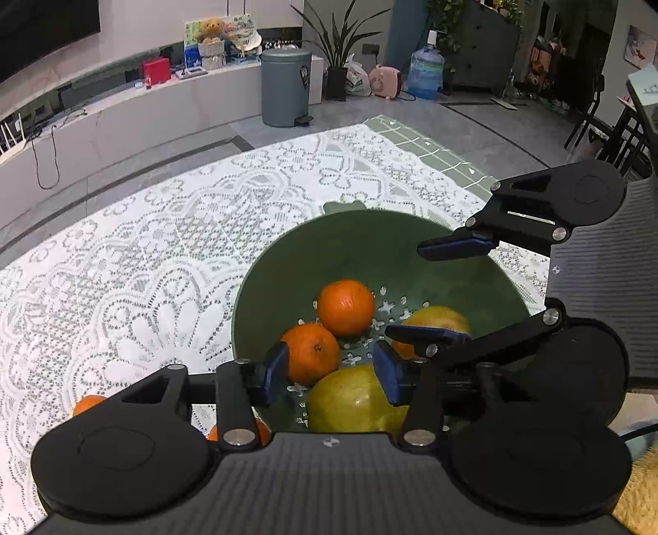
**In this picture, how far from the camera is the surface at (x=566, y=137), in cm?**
228.4

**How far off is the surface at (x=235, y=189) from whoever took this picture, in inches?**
15.0

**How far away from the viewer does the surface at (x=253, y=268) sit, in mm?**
189

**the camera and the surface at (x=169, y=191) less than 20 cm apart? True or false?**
False.

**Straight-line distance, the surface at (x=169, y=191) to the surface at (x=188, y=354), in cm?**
25.0

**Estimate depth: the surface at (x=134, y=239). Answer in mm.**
312

